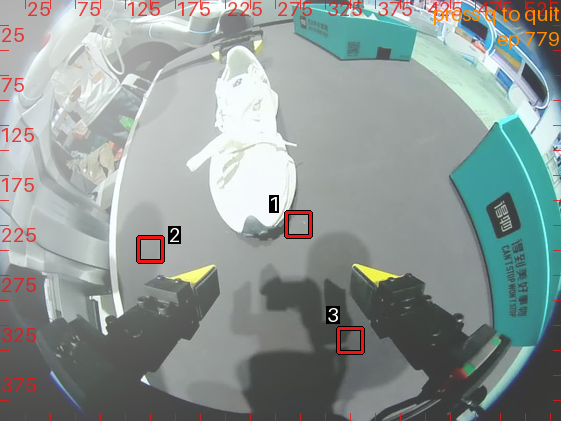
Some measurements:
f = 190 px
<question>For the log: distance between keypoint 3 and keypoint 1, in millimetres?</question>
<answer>158 millimetres</answer>
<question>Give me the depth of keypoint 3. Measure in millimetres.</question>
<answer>158 millimetres</answer>
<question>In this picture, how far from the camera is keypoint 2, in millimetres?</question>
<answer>233 millimetres</answer>
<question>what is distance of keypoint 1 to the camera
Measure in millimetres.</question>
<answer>223 millimetres</answer>
